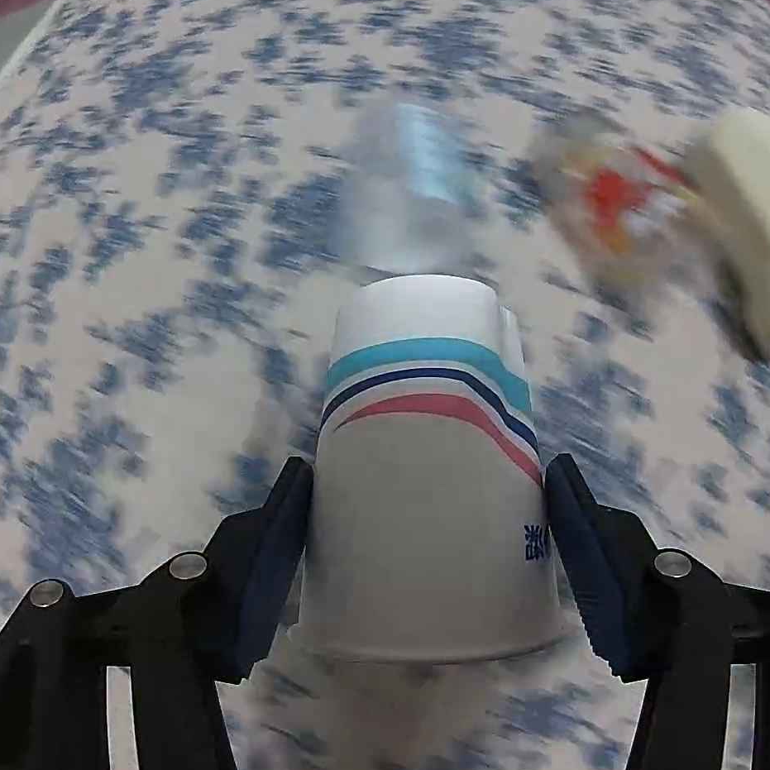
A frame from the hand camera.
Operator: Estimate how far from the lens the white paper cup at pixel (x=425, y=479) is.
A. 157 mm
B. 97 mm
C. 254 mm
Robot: B.
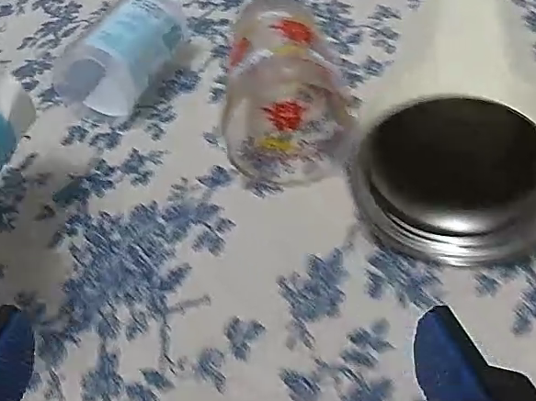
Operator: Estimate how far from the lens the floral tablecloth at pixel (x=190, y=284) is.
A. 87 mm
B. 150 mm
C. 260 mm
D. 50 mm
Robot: C.
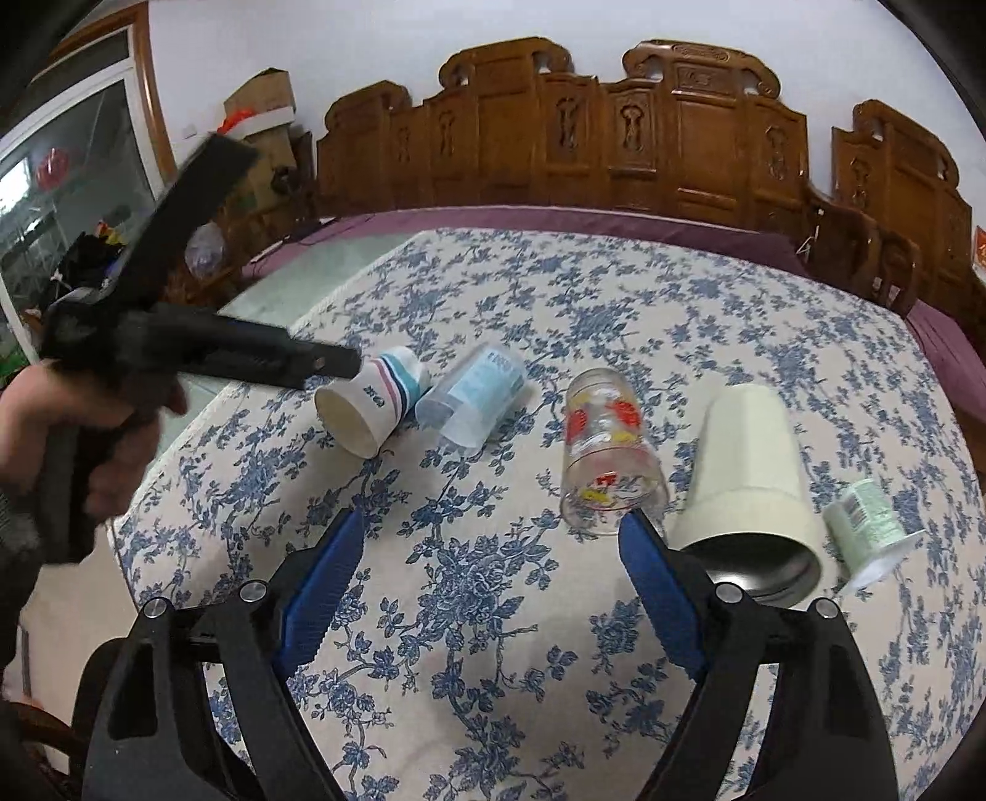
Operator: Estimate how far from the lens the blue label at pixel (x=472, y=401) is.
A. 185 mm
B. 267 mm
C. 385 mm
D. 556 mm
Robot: B.
